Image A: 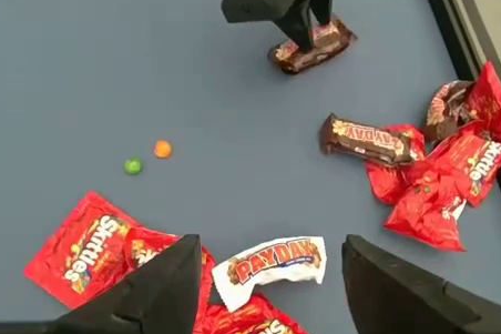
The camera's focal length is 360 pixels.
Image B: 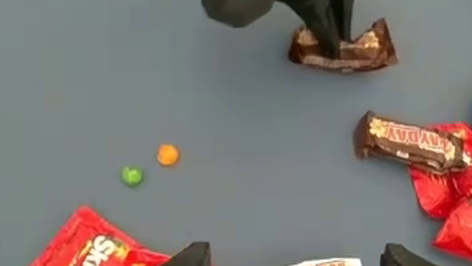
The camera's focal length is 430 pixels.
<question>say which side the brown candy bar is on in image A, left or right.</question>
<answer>right</answer>
